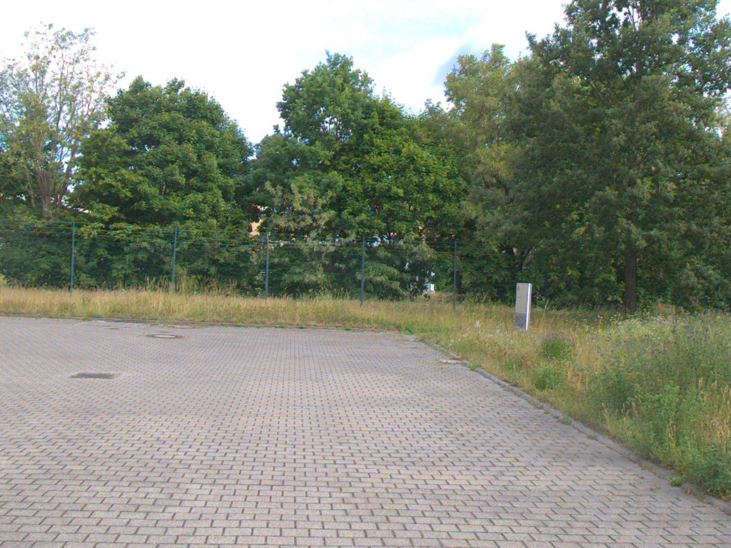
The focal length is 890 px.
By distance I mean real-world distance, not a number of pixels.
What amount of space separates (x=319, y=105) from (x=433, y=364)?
28154mm

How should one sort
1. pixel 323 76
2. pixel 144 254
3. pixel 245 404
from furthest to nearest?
1. pixel 323 76
2. pixel 144 254
3. pixel 245 404

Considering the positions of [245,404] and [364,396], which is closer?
[245,404]

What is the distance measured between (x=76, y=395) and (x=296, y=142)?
101 feet

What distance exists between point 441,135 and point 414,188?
11.7 feet

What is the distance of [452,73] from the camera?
4196 cm

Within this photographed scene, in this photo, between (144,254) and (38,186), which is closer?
(144,254)

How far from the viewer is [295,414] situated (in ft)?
31.4

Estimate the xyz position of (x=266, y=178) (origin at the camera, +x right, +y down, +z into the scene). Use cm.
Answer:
(-463, -425, 4136)

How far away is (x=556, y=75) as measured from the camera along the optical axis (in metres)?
25.1

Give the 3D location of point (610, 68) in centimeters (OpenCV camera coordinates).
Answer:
(710, -567, 2578)

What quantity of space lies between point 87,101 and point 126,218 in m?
5.24

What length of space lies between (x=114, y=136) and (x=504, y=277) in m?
19.2

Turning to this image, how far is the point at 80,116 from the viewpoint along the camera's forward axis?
43.1 m

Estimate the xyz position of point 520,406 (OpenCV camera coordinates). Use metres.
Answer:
(1.81, 1.47, 10.43)

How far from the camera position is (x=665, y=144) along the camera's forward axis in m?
26.7

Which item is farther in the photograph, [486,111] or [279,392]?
[486,111]

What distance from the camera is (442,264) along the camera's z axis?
40.3 meters

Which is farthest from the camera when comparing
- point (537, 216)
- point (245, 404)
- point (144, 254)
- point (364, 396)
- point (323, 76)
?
point (323, 76)

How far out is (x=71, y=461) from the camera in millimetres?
6833

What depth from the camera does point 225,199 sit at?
139 ft

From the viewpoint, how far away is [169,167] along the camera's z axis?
130ft

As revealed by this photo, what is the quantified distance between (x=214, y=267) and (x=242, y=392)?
2940 centimetres
